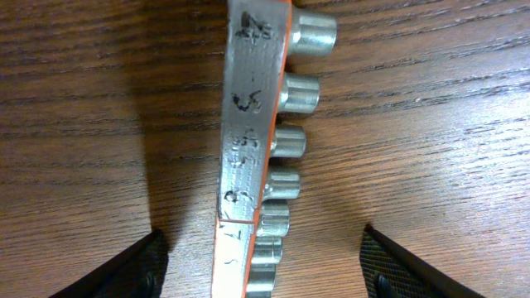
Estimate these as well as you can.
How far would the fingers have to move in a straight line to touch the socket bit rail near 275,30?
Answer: roughly 7.2 cm
